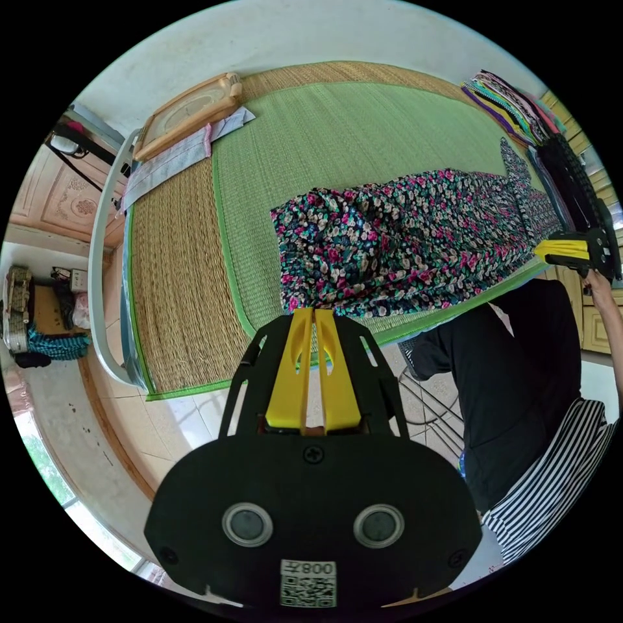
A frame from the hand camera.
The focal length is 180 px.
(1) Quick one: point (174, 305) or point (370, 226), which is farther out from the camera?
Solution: Point (174, 305) is more distant.
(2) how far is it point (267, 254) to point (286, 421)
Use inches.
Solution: 11.3 inches or so.
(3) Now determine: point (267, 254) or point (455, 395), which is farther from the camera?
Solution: The more distant is point (455, 395).
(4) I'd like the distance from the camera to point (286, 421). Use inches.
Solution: Maybe 2.4 inches.
